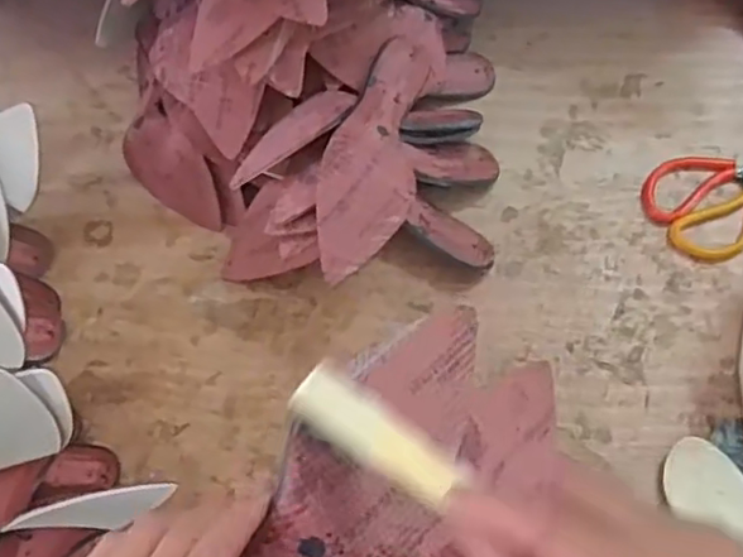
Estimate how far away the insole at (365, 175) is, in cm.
67.0
